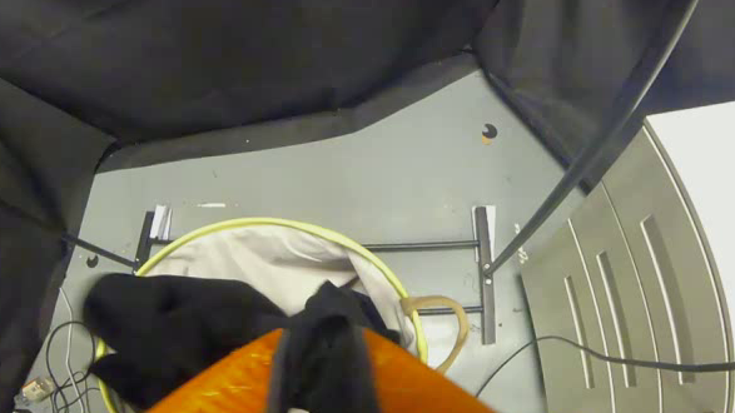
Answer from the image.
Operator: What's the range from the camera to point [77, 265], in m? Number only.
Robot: 1.122
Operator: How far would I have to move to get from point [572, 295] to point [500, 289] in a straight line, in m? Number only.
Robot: 0.280
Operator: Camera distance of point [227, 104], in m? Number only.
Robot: 0.948
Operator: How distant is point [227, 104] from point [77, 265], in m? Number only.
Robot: 0.877
